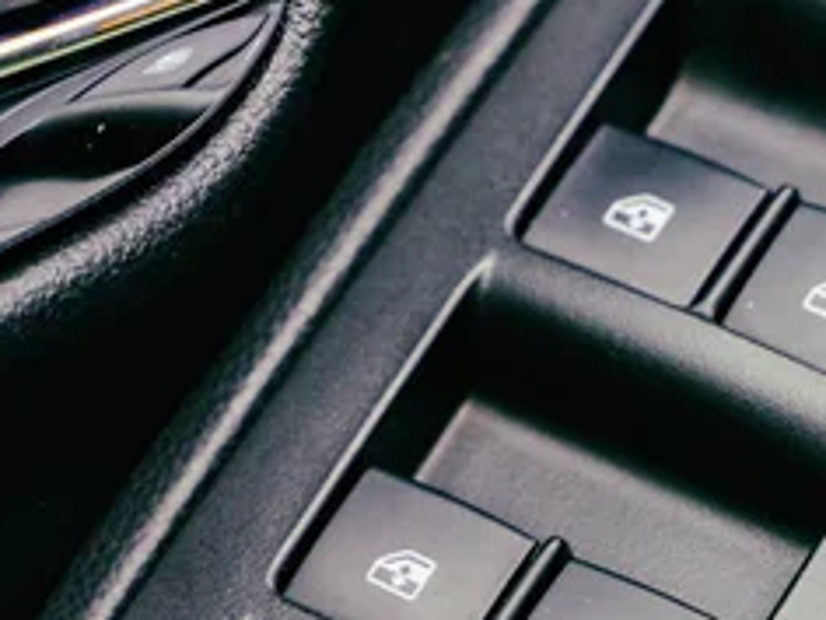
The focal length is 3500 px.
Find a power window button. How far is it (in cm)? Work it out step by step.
Position in the image: (407, 569)
Edge pixels: (306, 562), (512, 572)
Span in pixels = √((512 − 306)² + (572 − 562)²) = 206 px
True span ≈ 2.3 cm
Depth = focal length × true span / span in pixels = 3500 × 2.3 / 206 = 39.1 cm
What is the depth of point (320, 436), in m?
0.395
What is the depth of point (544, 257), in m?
0.400
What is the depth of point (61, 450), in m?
0.388
